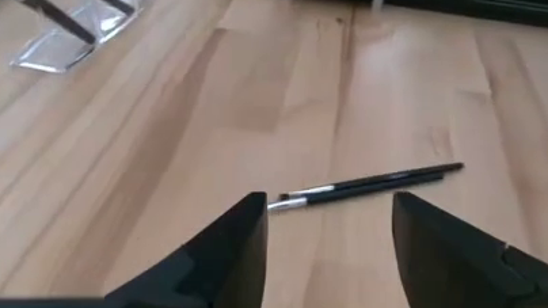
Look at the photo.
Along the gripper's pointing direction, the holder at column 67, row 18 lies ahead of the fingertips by 296mm.
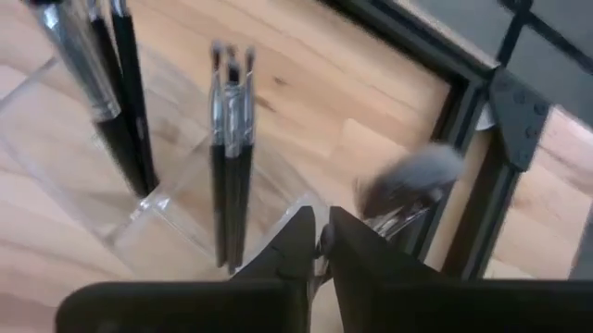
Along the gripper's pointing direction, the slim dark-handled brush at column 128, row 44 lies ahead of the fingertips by 21mm.
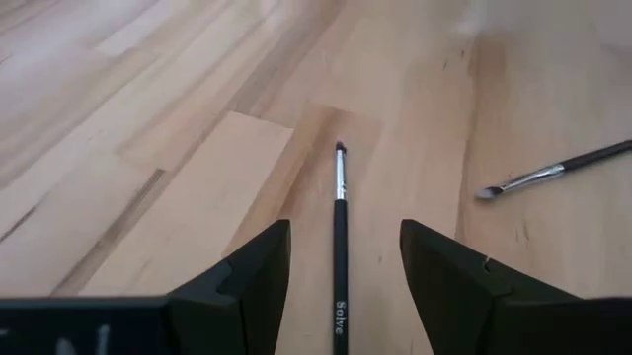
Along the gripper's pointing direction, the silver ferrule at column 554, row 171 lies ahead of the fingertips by 66mm.
